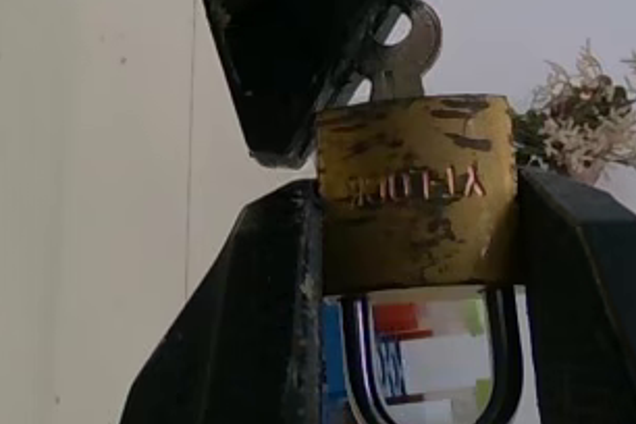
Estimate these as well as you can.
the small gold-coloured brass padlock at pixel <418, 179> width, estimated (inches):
0.9
